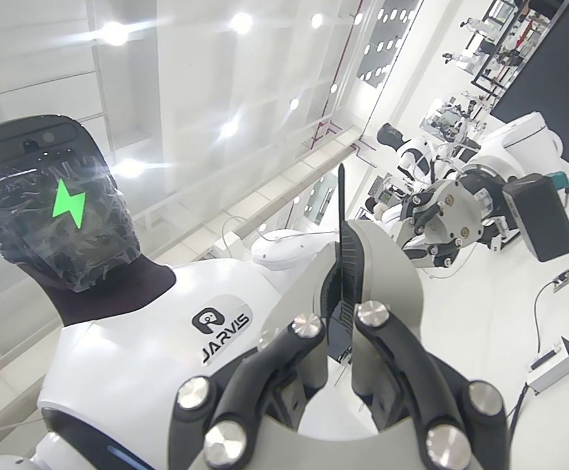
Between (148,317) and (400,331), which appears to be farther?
(148,317)

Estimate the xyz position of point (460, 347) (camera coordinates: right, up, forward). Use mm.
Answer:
(1349, -848, 2084)

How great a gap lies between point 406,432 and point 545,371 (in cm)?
163.3

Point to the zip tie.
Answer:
[340, 199]

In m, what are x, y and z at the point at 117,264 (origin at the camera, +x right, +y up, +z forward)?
(-0.223, -0.039, 0.441)

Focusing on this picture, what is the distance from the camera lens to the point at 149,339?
366 millimetres

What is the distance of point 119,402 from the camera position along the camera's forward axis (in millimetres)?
327

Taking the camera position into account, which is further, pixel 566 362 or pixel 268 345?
pixel 566 362

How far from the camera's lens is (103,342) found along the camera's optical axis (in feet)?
1.234

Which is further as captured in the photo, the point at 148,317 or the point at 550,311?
the point at 550,311

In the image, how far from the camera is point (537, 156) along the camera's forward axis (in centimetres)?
30.2

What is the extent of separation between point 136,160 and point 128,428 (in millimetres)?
3931

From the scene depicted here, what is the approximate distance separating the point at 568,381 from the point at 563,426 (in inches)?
7.88

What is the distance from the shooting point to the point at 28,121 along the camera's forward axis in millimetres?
394

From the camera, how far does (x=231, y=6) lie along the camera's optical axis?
3524mm

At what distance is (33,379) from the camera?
315.1 centimetres

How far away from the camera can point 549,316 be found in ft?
4.580
